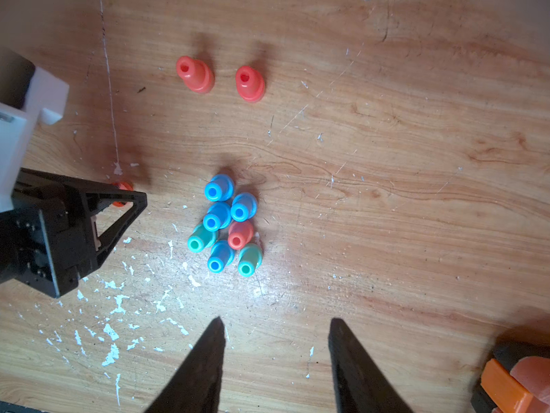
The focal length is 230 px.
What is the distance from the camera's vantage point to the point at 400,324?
0.27 m

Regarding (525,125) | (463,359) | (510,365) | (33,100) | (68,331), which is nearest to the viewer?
(33,100)

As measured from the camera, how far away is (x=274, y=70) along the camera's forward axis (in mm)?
223

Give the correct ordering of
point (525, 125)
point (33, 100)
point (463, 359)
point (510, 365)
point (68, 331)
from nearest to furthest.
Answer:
point (33, 100), point (525, 125), point (510, 365), point (463, 359), point (68, 331)

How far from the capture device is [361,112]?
0.23 meters

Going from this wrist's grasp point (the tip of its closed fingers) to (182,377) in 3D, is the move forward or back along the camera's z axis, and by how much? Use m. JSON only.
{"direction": "back", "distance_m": 0.029}

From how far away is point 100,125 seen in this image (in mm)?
248

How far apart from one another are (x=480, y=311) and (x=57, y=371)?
1.764 ft

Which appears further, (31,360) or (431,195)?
(31,360)

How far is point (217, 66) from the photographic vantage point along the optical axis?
0.745 ft

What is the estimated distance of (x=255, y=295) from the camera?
0.902 feet

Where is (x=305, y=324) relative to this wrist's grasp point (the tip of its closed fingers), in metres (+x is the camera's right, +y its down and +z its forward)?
(0.034, 0.081, 0.181)

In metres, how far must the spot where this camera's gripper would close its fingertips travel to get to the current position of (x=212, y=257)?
0.15

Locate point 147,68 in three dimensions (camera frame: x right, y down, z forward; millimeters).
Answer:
(-128, -130, 232)

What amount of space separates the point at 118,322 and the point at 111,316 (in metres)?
0.01

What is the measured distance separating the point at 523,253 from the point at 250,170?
298 millimetres

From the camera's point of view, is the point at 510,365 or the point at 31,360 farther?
the point at 31,360

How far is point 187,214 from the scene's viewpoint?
10.28 inches

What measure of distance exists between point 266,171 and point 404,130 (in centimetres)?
14.2

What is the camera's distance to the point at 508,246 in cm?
24.0

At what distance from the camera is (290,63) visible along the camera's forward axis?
0.22m

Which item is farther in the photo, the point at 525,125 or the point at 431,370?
the point at 431,370

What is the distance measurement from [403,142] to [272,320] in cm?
23.3

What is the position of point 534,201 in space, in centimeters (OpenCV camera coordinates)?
(26.1, -0.5, 22.9)

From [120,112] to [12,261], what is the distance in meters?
0.15

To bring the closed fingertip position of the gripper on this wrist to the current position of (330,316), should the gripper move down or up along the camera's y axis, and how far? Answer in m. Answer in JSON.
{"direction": "down", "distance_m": 0.071}

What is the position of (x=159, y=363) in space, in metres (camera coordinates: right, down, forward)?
(-0.150, 0.189, 0.306)
